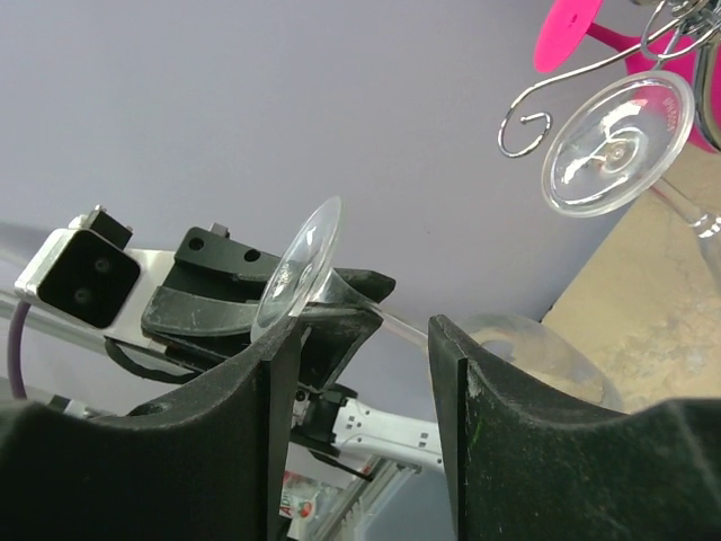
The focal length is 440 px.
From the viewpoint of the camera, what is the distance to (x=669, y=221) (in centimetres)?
56.5

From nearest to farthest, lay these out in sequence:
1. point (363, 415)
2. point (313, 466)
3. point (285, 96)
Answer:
point (363, 415) < point (285, 96) < point (313, 466)

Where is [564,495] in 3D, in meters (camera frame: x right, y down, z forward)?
(0.024, 0.027, 0.054)

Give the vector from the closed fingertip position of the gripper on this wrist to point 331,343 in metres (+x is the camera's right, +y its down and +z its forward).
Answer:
(-0.016, 0.015, 0.057)

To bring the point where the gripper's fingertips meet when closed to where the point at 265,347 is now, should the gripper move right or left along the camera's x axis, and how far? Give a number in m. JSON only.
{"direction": "left", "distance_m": 0.025}

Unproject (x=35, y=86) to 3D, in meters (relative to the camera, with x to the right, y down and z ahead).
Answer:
(-0.449, -0.257, 0.590)

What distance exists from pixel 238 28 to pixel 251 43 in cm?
2.3

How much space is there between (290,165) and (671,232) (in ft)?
1.699

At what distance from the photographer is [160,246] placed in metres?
0.704

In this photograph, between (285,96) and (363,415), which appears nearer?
(363,415)

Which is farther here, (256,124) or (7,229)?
(7,229)

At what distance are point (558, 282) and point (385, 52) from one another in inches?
17.82

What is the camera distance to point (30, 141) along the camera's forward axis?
62.4 centimetres

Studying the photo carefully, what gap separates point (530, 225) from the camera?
2.272 ft

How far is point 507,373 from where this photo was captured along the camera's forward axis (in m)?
0.093

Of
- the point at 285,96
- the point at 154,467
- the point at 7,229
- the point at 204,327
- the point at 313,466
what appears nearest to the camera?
the point at 154,467

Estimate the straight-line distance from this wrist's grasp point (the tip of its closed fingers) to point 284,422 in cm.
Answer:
4.4

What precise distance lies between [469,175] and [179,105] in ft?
1.380

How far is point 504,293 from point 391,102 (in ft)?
1.193

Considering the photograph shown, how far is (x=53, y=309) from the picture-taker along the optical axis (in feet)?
0.693

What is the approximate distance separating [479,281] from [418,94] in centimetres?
31.4

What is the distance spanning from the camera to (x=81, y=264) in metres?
0.216

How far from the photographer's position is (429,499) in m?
0.756

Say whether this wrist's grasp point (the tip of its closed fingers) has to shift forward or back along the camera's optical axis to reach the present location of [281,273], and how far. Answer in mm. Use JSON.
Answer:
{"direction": "forward", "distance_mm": 46}

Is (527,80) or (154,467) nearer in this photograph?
(154,467)

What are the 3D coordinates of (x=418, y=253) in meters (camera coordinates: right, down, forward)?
(0.081, -0.038, 0.714)

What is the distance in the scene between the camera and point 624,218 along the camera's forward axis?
25.18 inches
